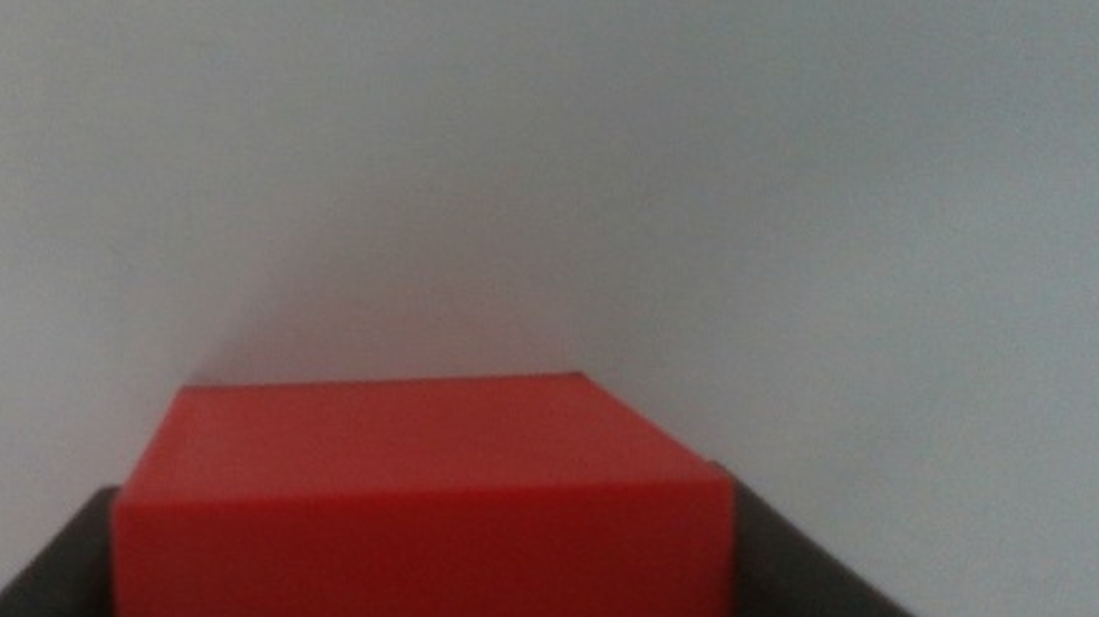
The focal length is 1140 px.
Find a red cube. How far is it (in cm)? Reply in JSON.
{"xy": [427, 552], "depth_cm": 9.4}
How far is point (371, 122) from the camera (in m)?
0.135
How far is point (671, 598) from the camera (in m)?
0.097
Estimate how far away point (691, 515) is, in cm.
9.8
